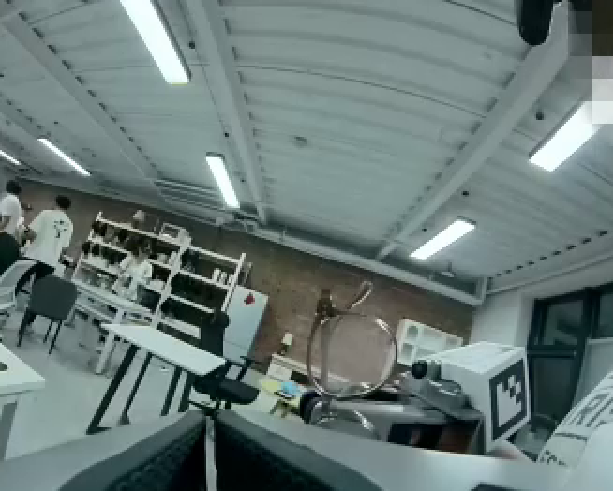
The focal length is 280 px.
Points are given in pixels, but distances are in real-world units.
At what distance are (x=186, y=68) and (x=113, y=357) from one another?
303.8 centimetres

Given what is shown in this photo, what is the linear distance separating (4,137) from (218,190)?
429.4 cm

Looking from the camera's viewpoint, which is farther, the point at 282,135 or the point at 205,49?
the point at 282,135

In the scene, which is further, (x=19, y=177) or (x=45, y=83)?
(x=19, y=177)

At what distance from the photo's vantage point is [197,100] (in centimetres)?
256.6

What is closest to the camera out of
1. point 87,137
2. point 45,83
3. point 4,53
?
point 4,53

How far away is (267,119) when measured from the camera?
2.677 meters

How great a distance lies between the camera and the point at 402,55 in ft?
5.743

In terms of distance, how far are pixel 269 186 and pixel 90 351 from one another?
321.5 cm

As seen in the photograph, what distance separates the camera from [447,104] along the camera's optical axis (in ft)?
6.621

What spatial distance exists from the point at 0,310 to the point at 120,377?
135.7 centimetres

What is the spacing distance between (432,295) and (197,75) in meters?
4.554

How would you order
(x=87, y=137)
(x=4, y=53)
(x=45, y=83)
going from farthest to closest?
1. (x=87, y=137)
2. (x=45, y=83)
3. (x=4, y=53)

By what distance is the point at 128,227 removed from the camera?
13.318ft

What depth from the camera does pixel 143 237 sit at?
4126 millimetres

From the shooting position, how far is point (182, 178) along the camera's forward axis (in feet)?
14.425

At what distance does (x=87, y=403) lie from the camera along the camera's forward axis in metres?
1.504

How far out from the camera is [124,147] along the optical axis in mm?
3355

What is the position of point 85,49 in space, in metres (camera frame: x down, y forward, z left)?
(-1.996, 1.875, 1.904)

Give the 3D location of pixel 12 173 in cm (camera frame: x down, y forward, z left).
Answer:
(-162.6, 342.9, 540.9)

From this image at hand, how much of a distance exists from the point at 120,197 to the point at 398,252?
4.699 metres

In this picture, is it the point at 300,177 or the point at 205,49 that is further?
the point at 300,177

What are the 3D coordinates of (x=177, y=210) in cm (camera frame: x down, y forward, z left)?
(-64.4, 451.5, 217.9)
